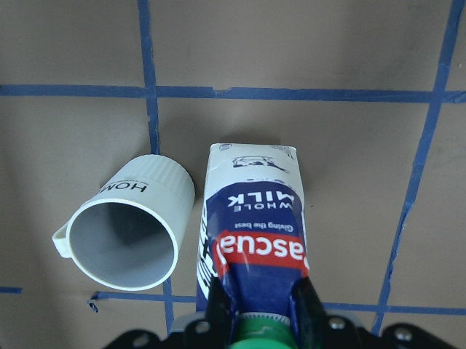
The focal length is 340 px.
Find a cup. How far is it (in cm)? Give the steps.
Pixel: (121, 238)
Edges: (90, 277), (188, 174)
Span in pixels = sqrt((188 - 90)^2 + (277 - 174)^2) = 142 px
True span: about 11.7 cm
Depth = focal length * true span / span in pixels = 340 * 11.7 / 142 = 28.0 cm
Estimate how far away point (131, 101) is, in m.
0.297
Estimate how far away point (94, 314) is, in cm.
40.7
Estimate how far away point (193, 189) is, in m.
0.320
